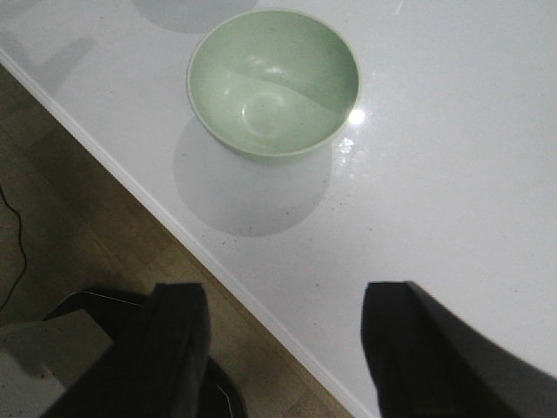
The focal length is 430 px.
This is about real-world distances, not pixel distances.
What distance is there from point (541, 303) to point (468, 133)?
152mm

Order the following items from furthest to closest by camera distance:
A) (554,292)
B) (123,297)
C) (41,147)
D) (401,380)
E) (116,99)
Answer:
(41,147) → (123,297) → (116,99) → (554,292) → (401,380)

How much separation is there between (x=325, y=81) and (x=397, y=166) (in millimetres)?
96

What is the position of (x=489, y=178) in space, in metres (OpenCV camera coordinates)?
(0.184, -0.018, 0.372)

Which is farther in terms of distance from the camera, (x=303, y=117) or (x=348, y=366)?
(x=303, y=117)

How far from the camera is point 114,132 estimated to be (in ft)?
1.241

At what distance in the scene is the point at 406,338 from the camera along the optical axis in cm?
8.9

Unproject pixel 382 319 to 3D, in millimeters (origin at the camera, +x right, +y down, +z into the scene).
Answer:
(24, 27, 95)

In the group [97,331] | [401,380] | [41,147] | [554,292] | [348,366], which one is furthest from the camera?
[41,147]

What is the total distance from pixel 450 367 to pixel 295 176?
29.3 centimetres

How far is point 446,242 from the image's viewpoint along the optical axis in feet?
1.153

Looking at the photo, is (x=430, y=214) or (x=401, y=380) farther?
(x=430, y=214)

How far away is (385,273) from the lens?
1.120 feet

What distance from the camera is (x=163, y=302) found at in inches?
3.90

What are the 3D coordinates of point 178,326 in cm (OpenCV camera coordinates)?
(-2.0, 2.7, 9.0)

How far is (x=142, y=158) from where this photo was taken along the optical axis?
37.0 centimetres

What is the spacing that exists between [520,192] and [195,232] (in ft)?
0.908

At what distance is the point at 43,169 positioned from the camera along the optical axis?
121.6 cm

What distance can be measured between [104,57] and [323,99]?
0.210 m

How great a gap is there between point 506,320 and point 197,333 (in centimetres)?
31.0

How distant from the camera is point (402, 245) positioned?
1.148 ft

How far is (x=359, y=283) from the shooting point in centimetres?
33.9
